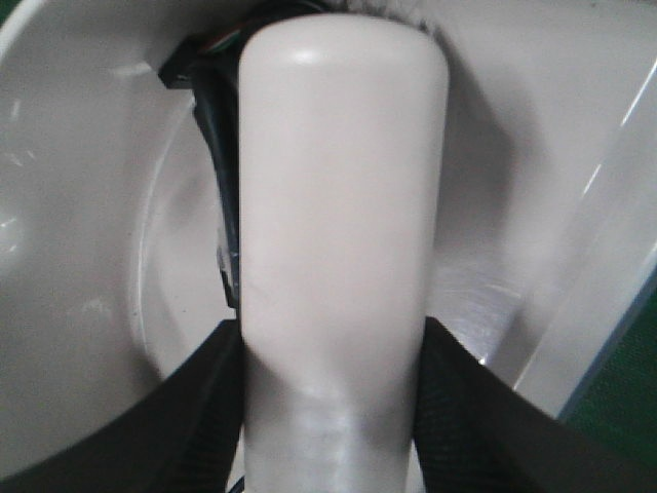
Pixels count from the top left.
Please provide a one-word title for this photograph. Grasping
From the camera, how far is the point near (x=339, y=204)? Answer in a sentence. I'd estimate 96 mm.
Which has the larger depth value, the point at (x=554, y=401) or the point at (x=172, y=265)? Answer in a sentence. The farther one is the point at (x=172, y=265).
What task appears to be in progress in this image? A gripper appears to be picking up or placing a pale, elongated object at a white container.
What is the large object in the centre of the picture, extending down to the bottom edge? It is a smooth, pale pinkish-white elongated object with a rounded top, whose exact identity is unclear.
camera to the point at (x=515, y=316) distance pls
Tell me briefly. Around 164 mm.
